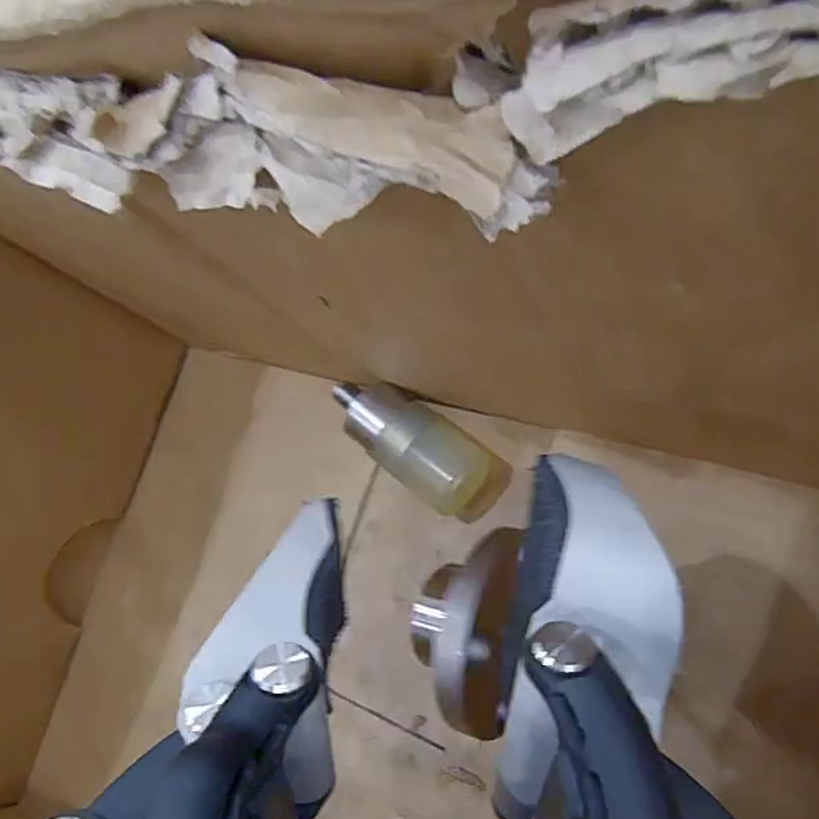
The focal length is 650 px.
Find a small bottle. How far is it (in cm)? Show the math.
Pixel: (413, 443)
Edges: (391, 474), (438, 413)
Span in the image = sqrt((438 - 391)^2 + (474 - 413)^2) = 77 px
True span ≈ 2.5 cm
Depth = focal length * true span / span in the image = 650 * 2.5 / 77 = 21.1 cm
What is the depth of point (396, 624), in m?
0.231
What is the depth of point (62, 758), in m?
0.293
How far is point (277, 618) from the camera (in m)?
0.100
